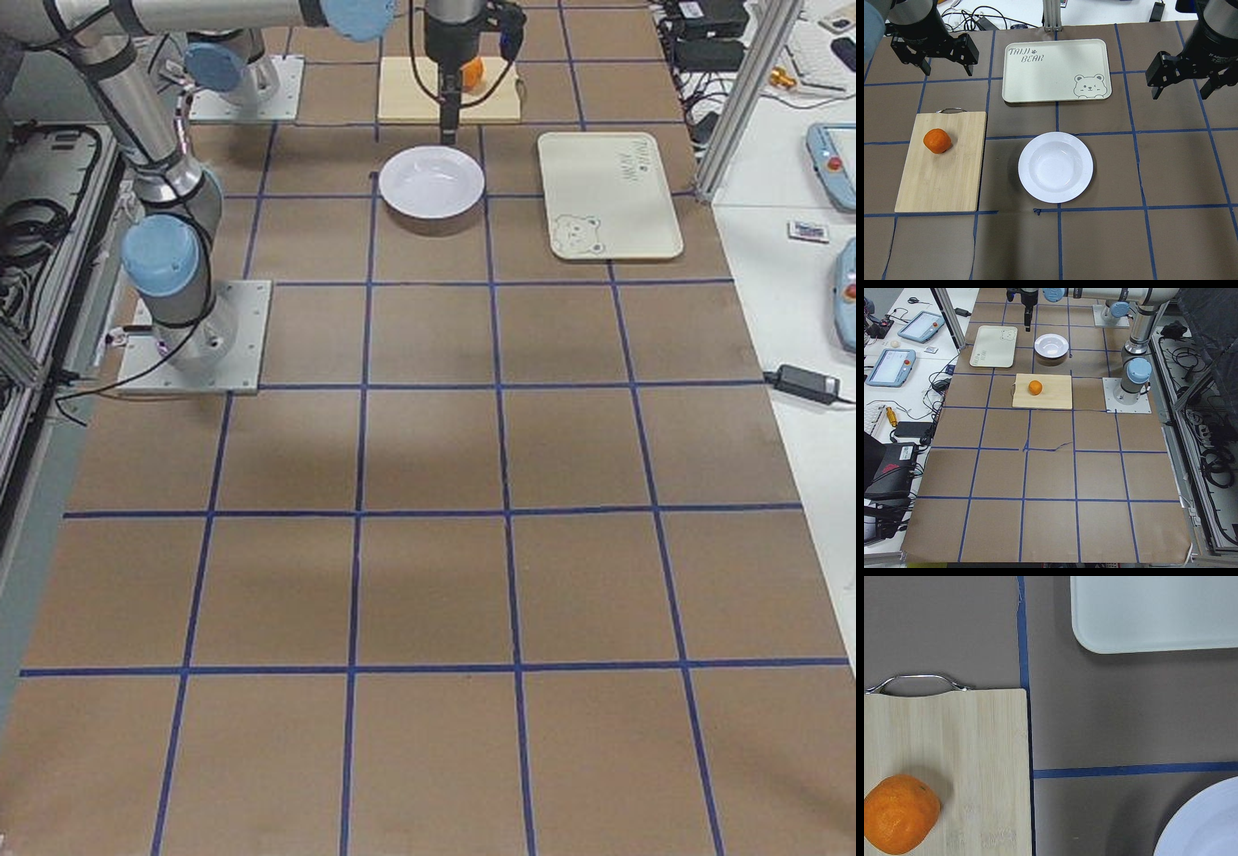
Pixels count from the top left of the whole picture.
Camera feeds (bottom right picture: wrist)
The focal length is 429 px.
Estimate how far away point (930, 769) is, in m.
0.47
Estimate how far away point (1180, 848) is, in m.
0.45
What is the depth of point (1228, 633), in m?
0.46
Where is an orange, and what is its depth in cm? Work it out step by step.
Position in the image: (899, 813)
Edge pixels: (873, 844), (922, 783)
Span in the image = √((922 − 873)² + (844 − 783)²) = 78 px
Real span ≈ 7.7 cm
Distance from the camera = focal length × real span ÷ span in the image = 429 × 7.7 ÷ 78 = 42.4 cm
